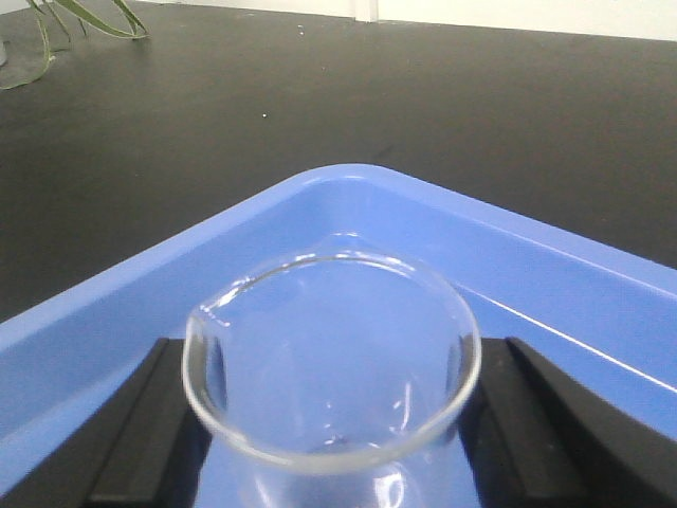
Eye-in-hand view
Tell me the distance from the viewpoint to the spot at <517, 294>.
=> 20.1 centimeters
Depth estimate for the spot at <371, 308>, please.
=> 13.7 centimeters
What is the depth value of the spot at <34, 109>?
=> 48.5 centimeters
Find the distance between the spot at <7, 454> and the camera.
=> 17.5 centimeters
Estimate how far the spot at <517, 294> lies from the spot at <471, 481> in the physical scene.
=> 7.3 centimeters
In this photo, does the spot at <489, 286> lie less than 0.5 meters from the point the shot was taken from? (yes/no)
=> yes
